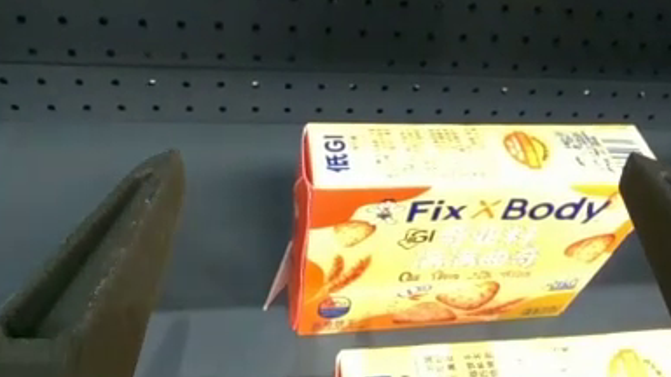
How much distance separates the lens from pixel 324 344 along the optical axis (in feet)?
1.057

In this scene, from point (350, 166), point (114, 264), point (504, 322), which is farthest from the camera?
point (504, 322)

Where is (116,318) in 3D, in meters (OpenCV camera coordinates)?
(-0.032, 0.019, 0.087)

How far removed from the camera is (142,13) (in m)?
0.360

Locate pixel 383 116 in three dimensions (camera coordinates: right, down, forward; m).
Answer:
(0.037, -0.056, 0.440)

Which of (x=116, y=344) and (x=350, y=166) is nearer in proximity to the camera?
(x=116, y=344)

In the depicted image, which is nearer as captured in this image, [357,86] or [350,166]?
[350,166]

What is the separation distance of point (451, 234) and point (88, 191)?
242 millimetres

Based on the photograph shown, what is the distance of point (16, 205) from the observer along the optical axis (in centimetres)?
36.7

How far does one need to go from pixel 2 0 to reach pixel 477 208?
301mm

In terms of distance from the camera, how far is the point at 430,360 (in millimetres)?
183

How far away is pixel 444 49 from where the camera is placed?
39.6cm

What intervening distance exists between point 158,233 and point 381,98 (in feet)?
1.105

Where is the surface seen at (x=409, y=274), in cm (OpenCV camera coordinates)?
(3.7, 4.3, 28.5)

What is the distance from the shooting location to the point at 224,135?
42.1 cm

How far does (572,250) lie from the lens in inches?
11.28

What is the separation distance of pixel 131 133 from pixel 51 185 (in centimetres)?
6.4

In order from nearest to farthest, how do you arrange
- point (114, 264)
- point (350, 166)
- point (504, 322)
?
point (114, 264)
point (350, 166)
point (504, 322)

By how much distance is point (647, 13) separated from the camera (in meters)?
0.388

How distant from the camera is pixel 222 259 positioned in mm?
354

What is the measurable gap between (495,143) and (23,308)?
0.205 m

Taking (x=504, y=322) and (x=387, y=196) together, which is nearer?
(x=387, y=196)

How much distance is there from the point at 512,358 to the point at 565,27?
0.284 m
